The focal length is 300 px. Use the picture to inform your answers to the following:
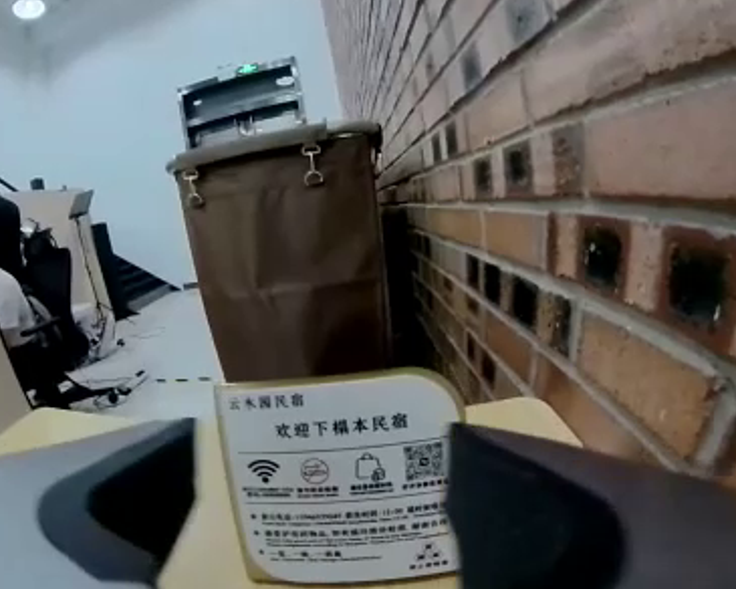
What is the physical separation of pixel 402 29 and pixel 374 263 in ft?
1.475

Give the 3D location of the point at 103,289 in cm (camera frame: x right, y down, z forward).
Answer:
(-322.6, -1.8, 289.8)

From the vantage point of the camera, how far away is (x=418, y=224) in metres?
0.674

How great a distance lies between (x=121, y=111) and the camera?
3435mm

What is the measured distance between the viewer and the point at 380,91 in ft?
2.697

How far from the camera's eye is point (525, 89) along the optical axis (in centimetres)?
20.6

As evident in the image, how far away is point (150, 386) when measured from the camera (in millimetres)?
1655

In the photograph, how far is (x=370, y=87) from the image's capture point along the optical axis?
97.8 cm

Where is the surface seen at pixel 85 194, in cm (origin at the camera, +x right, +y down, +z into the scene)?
(-324.9, -114.3, 250.3)

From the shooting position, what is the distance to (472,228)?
381mm

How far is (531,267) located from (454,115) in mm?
230

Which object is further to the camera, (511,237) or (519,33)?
(511,237)

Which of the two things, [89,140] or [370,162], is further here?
[89,140]

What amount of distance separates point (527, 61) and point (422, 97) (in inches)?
12.42

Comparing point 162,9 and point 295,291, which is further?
point 162,9

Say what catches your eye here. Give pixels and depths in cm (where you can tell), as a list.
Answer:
- cart (281, 251): 50.6 cm
- card stand (337, 503)

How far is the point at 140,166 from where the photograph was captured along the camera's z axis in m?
3.790

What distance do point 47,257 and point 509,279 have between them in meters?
2.182
